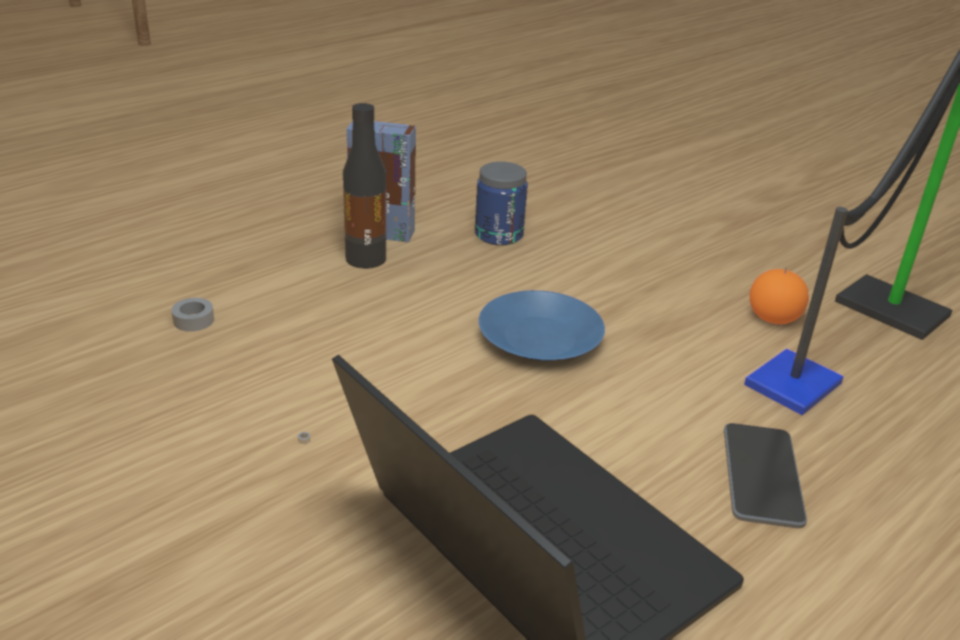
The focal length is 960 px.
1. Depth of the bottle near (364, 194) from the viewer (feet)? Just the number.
4.3
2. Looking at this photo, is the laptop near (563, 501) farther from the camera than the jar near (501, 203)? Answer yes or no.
no
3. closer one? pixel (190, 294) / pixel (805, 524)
pixel (805, 524)
